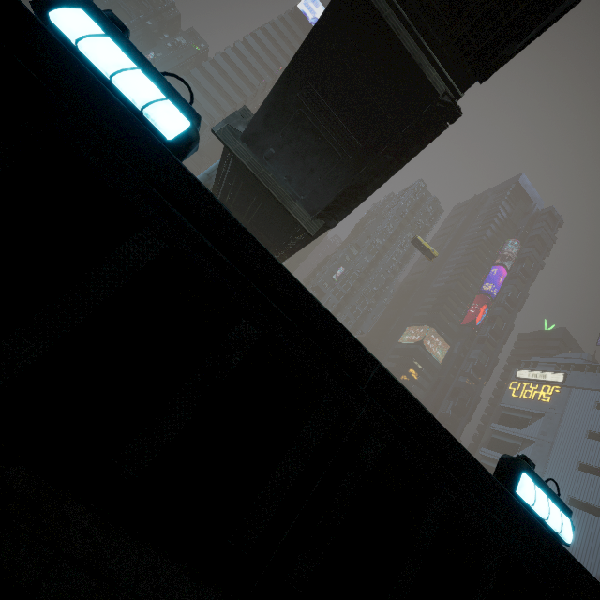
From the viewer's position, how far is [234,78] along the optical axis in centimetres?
5769

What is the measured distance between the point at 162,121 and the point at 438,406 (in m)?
82.8

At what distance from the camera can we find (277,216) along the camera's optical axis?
45.5 feet

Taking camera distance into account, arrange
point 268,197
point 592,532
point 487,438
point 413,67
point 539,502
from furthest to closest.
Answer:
point 487,438 → point 592,532 → point 268,197 → point 413,67 → point 539,502

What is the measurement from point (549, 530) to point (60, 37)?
660 cm

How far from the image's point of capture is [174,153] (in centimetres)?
240

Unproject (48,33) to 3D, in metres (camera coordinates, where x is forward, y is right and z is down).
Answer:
(2.10, -1.76, -1.86)

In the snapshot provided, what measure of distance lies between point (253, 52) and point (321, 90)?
66582 millimetres

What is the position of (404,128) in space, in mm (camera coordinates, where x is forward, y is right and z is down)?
(9969, 3473, -5685)

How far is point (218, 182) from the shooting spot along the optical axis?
15633mm

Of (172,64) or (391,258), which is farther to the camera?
(391,258)

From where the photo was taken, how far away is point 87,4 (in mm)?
2227

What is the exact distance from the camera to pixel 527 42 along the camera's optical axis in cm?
669

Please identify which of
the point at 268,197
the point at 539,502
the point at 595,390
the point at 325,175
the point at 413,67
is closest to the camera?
the point at 539,502

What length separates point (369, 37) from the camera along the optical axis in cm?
899

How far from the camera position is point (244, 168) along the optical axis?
499 inches

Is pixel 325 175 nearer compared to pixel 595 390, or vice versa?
pixel 325 175

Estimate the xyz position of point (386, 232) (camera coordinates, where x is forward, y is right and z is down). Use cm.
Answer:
(7550, 2182, -1711)

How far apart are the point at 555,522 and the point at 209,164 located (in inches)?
2729

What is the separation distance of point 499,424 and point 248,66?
91074 mm

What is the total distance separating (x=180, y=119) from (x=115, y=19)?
90 cm

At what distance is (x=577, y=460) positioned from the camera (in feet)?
166

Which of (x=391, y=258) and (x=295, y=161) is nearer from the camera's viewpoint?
(x=295, y=161)
